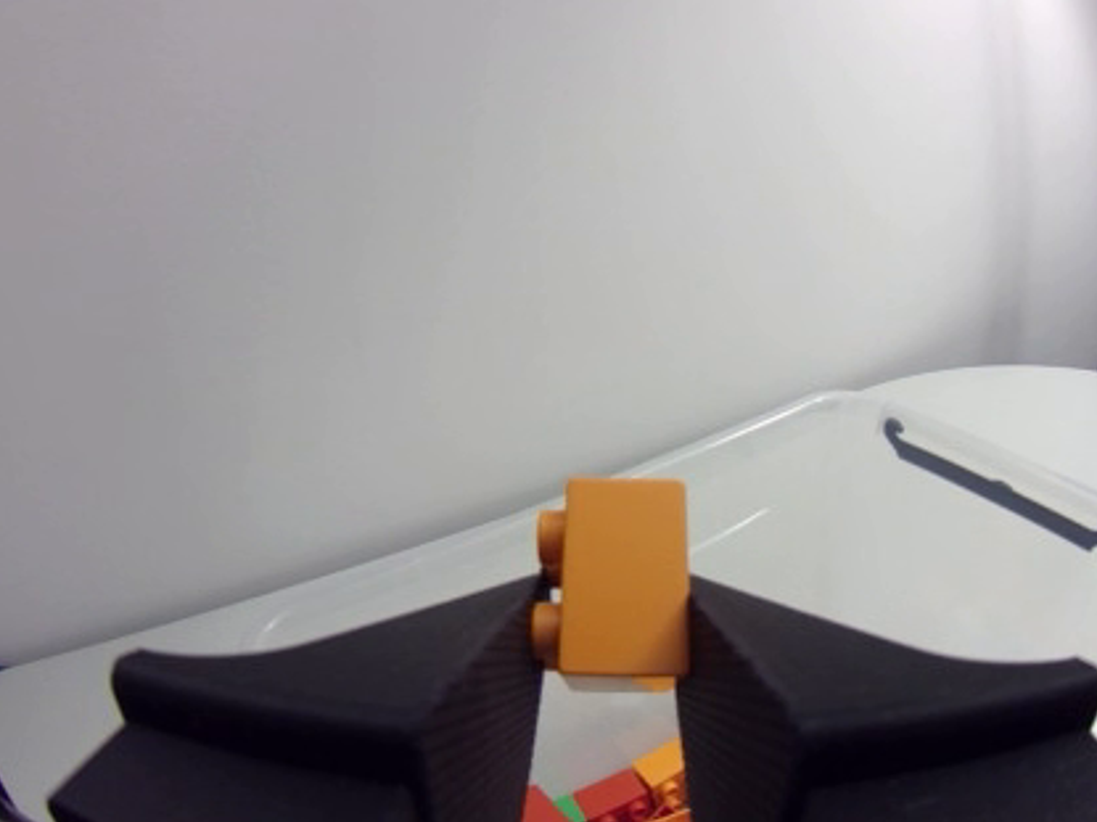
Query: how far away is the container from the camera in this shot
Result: 7.8 in
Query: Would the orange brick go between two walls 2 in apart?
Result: Yes
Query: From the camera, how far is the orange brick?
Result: 3.7 in
